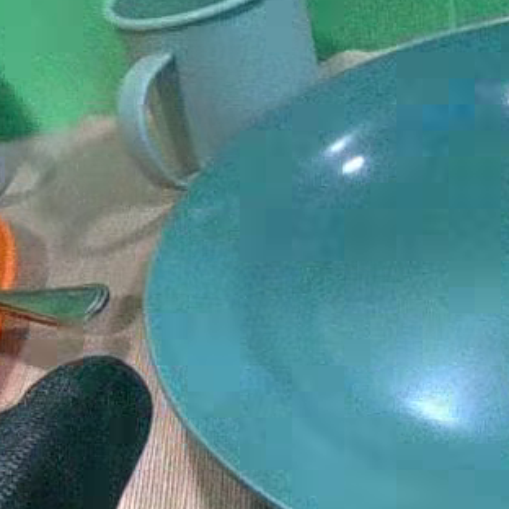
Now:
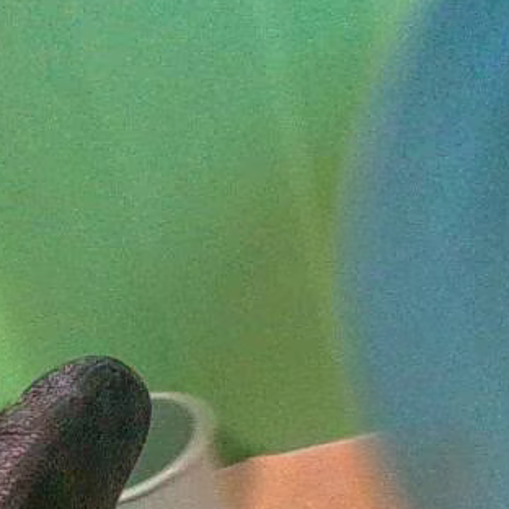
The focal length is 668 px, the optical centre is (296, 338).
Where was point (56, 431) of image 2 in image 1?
on the gripper
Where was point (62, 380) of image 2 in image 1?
on the gripper
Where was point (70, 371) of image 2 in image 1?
on the gripper
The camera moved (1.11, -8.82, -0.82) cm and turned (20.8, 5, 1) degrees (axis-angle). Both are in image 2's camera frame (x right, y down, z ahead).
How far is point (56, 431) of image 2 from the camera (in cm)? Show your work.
Same point in image 1: it moves with the camera, so can't triangulate
Depth ≈ 7.5 cm
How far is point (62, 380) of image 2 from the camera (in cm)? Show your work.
Same point in image 1: it moves with the camera, so can't triangulate
Depth ≈ 8.8 cm
